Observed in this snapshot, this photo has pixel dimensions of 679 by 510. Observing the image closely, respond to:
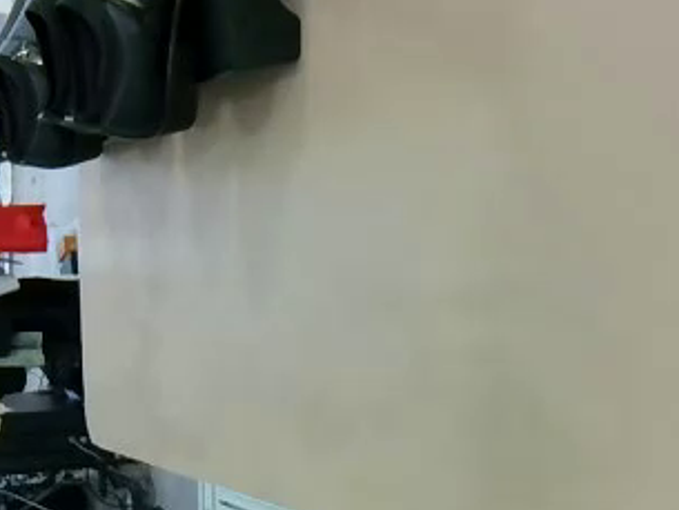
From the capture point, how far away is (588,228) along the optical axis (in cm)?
43.9

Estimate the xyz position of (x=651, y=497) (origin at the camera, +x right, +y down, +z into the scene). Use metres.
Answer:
(0.168, 0.126, 0.395)

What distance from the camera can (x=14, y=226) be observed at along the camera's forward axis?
2.074m

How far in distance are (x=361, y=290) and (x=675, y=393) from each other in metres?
0.265

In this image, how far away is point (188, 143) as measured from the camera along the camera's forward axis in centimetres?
82.6

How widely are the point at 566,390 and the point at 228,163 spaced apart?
0.424 metres

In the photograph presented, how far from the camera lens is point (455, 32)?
20.63 inches

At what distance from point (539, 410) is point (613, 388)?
55 mm

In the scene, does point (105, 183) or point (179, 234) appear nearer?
point (179, 234)

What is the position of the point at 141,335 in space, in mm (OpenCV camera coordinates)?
(-231, 91, 917)

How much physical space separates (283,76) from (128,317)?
15.91 inches

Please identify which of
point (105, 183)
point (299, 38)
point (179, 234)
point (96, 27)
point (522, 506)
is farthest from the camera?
point (105, 183)

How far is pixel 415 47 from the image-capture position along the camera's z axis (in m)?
0.555

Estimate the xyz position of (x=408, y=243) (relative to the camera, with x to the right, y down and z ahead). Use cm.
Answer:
(4.8, -0.8, 55.9)

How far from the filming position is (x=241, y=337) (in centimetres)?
73.4

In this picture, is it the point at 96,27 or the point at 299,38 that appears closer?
the point at 96,27

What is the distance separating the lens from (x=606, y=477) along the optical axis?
42.0 centimetres

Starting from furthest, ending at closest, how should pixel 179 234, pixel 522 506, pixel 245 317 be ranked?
1. pixel 179 234
2. pixel 245 317
3. pixel 522 506

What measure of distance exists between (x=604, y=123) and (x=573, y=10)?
0.238 feet

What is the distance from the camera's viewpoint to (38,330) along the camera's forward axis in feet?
7.088

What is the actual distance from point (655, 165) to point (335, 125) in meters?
0.284

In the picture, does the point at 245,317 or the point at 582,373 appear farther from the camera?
the point at 245,317

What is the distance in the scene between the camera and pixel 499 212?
493 millimetres
